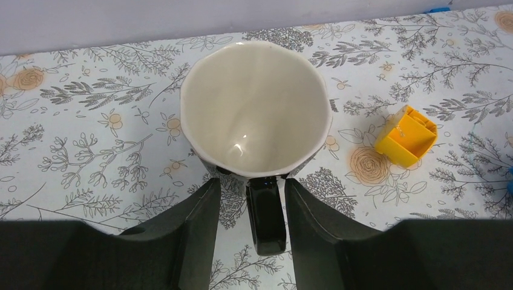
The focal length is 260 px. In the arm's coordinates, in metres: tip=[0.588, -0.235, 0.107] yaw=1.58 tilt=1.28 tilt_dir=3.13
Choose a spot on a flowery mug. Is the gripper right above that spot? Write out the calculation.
Flowery mug: at (255, 111)
Where the gripper would land: (253, 180)
Offset right in the image: about 0.003 m
Offset up in the image: about 0.055 m
Image right, in the arm's axes = (cos(yaw), sin(yaw)) = (cos(1.58), sin(1.58)) = (-0.009, 1.000)
Image up, in the arm's axes = (-sin(yaw), cos(yaw)) = (-1.000, -0.009)
Move = offset right * image right + offset up * image up = 0.003 * (-0.009, 1.000) + 0.055 * (-1.000, -0.009) = (-0.055, 0.003) m
New position = tip + move = (0.588, -0.235) + (-0.055, 0.003) = (0.533, -0.232) m
Length of the move = sqrt((-0.055)^2 + 0.003^2) = 0.055 m
Lined up (within 0.02 m)? 0.055 >= 0.02, so no
